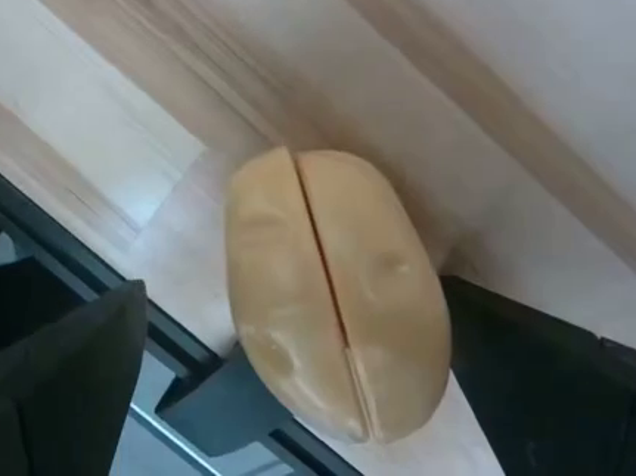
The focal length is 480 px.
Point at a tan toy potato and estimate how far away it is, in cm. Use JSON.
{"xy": [337, 296], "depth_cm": 7.5}
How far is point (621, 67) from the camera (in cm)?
7.7
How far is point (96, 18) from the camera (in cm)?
10.4
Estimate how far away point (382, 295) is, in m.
0.076
